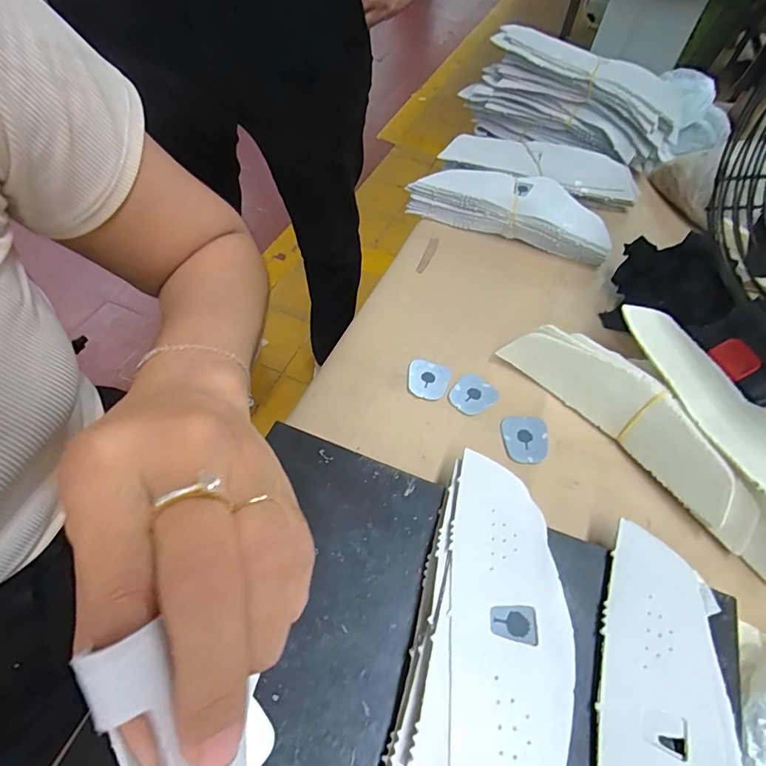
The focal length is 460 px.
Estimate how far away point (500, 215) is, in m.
0.45
